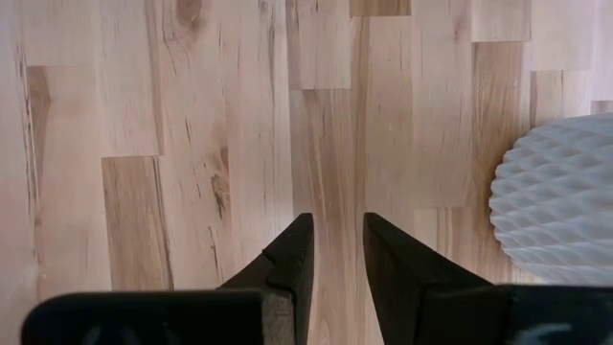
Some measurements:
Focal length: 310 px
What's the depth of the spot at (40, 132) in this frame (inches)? Roughly 8.3 in from the viewpoint.
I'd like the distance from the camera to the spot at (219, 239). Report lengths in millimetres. Its depth is about 222 mm.
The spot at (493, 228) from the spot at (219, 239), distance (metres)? Around 0.202 m, point to point.
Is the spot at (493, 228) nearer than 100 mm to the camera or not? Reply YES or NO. NO
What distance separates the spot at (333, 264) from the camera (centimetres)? I'd say 22.6 cm.
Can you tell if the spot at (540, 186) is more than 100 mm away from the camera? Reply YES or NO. YES
